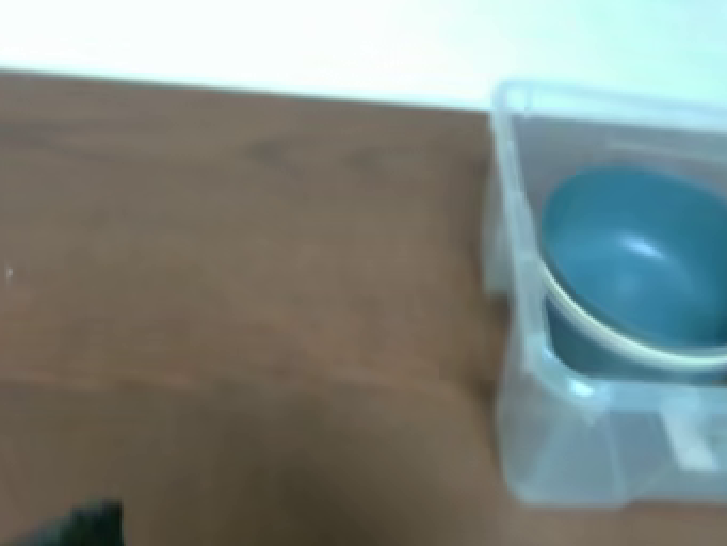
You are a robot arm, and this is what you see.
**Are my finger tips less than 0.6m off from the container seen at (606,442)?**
yes

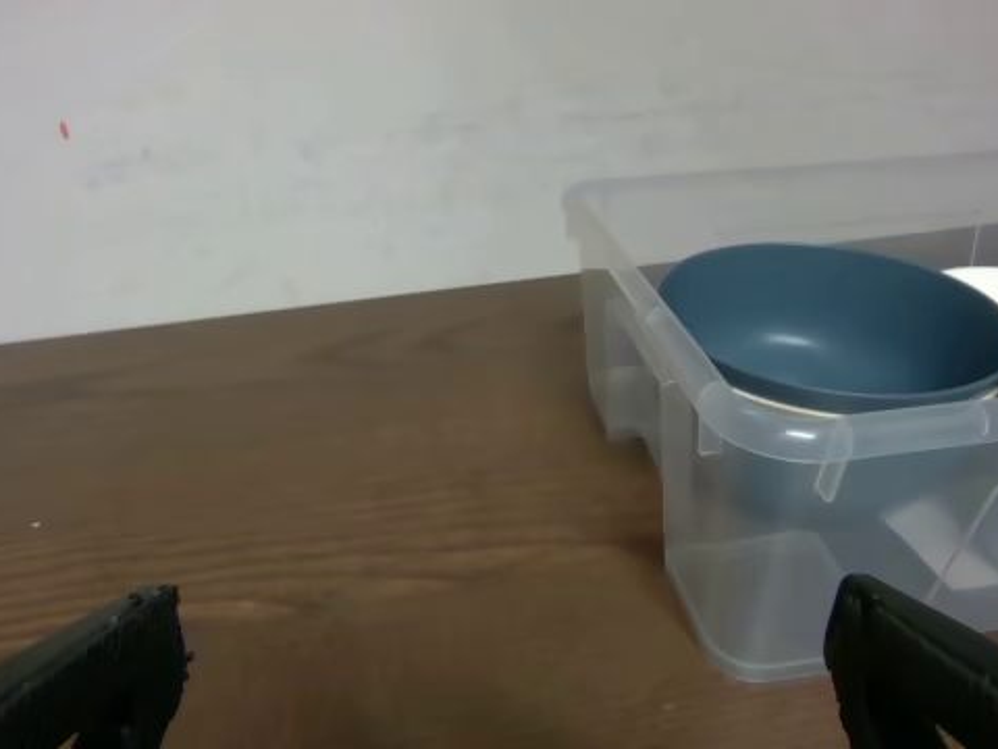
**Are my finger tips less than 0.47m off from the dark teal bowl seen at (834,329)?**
yes

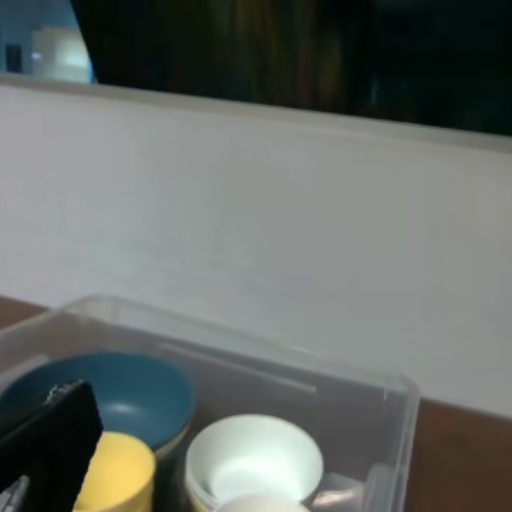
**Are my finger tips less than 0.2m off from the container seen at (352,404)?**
no

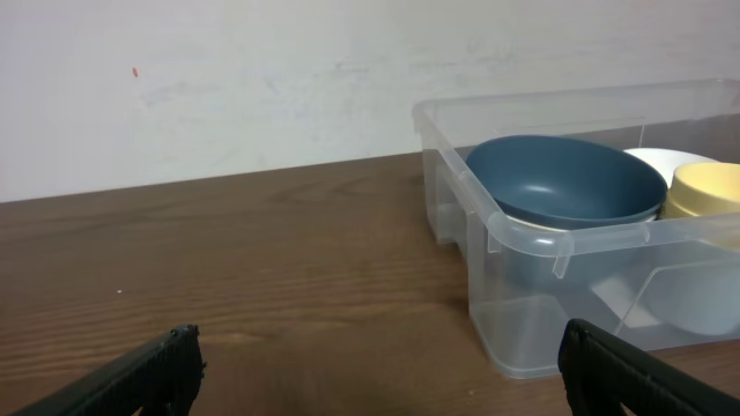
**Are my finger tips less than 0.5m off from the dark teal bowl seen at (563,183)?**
yes

